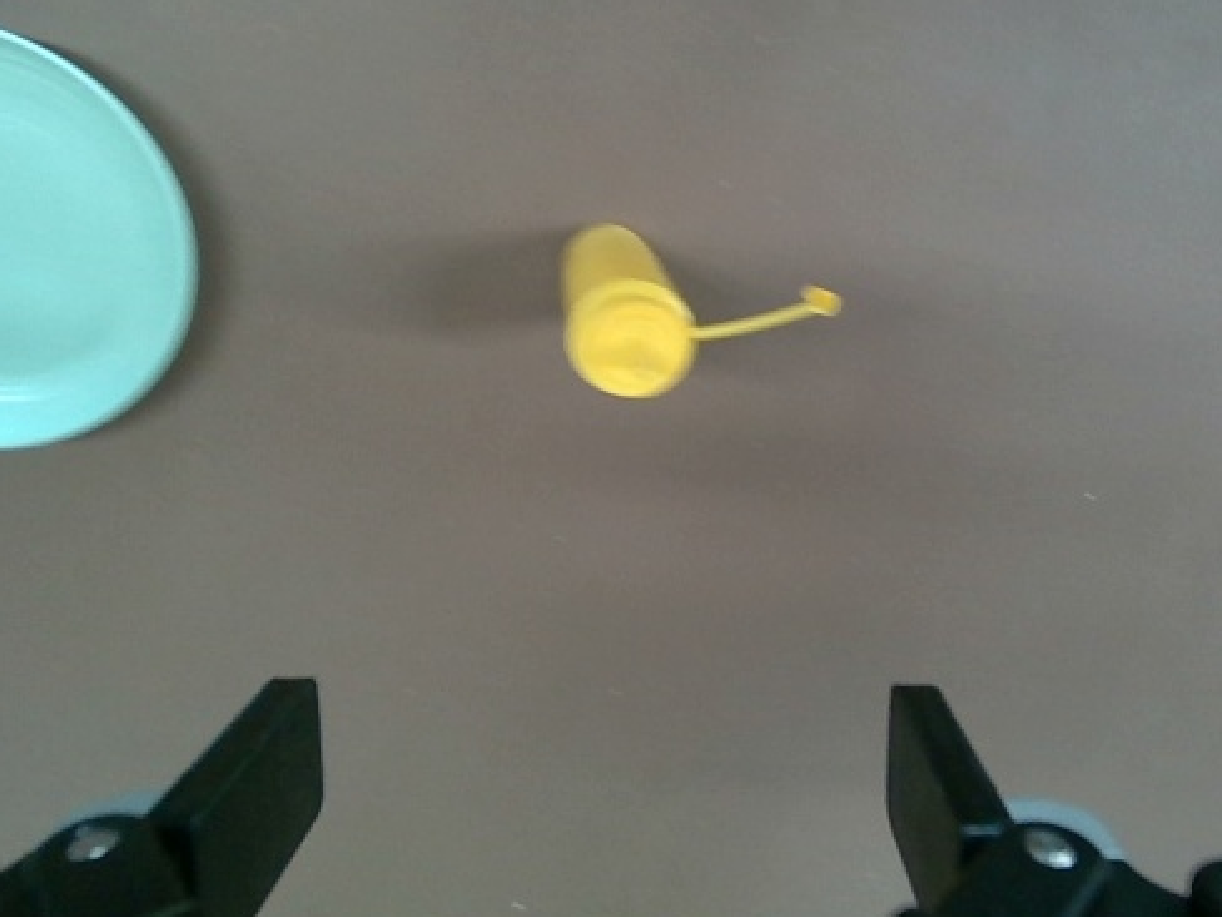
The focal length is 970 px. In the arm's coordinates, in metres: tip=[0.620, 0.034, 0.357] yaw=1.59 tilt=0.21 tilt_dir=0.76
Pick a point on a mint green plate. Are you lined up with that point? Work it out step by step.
Mint green plate: at (33, 251)
Going straight down, the gripper lands at: (550, 289)
Gap right in the image ≈ -0.242 m
Gap up in the image ≈ 0.030 m
Image right, in the arm's axes = (cos(yaw), sin(yaw)) = (cos(1.59), sin(1.59)) = (-0.019, 1.000)
Image up, in the arm's axes = (-sin(yaw), cos(yaw)) = (-1.000, -0.019)
Move = gap right × image right + gap up × image up = -0.242 × (-0.019, 1.000) + 0.030 × (-1.000, -0.019) = (-0.025, -0.243) m
Target = tip + move = (0.620, 0.034) + (-0.025, -0.243) = (0.595, -0.209) m
Length of the move = √((-0.025)² + (-0.243)²) = 0.244 m
Lined up (within 0.02 m)? 0.244 ≥ 0.02, so no
